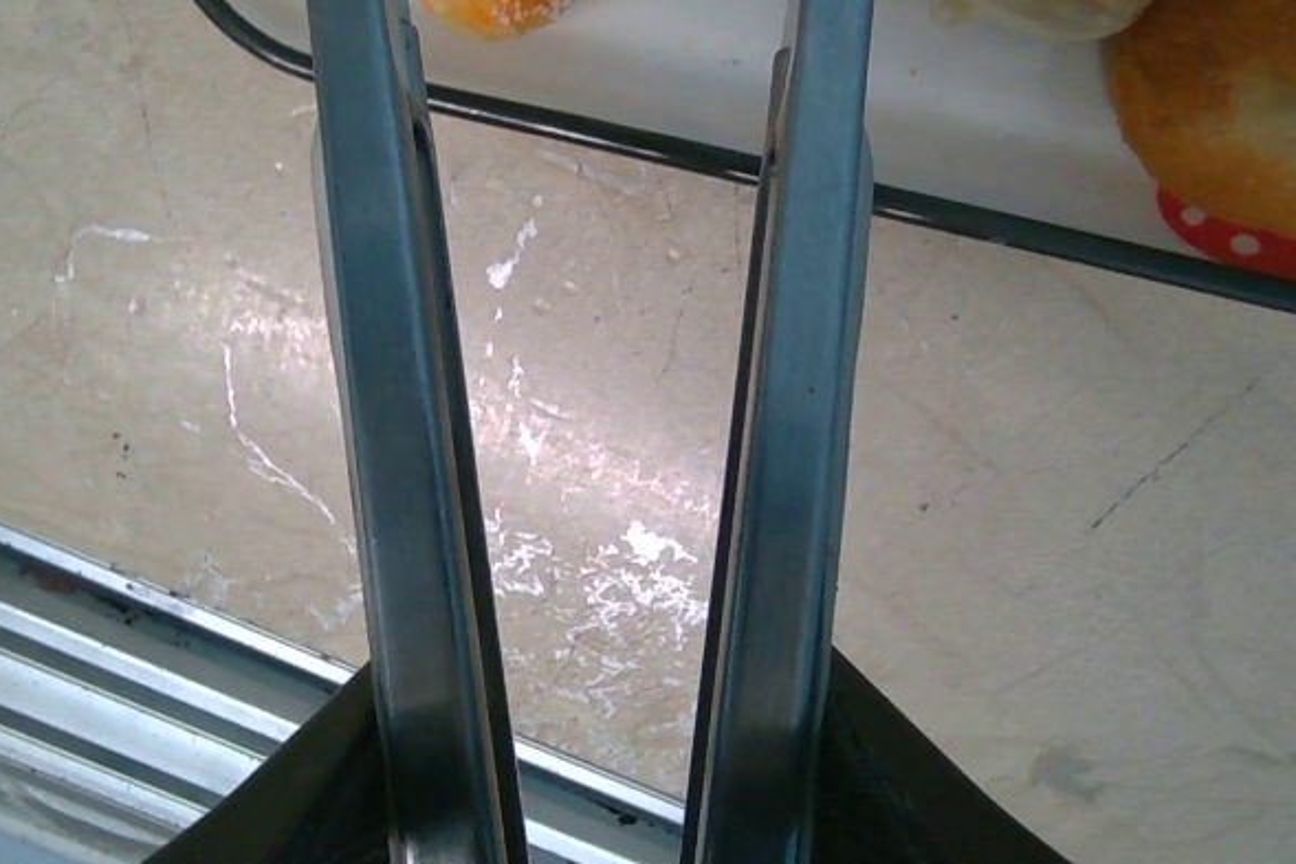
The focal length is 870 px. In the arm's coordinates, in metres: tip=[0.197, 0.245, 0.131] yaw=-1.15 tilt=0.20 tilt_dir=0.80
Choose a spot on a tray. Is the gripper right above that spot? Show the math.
Tray: pixel (614, 126)
Where the gripper would land: (644, 365)
Offset right in the picture ≈ -0.006 m
Offset up in the picture ≈ 0.057 m
Picture right, in the arm's axes = (cos(yaw), sin(yaw)) = (cos(-1.15), sin(-1.15)) = (0.408, -0.913)
Picture up, in the arm's axes = (-sin(yaw), cos(yaw)) = (0.913, 0.408)
Move = offset right × picture right + offset up × picture up = -0.006 × (0.408, -0.913) + 0.057 × (0.913, 0.408) = (0.050, 0.029) m
New position = tip + move = (0.197, 0.245) + (0.050, 0.029) = (0.247, 0.274) m
Distance to move = √(0.050² + 0.029²) = 0.058 m
Lined up (within 0.02 m)? 0.058 ≥ 0.02, so no
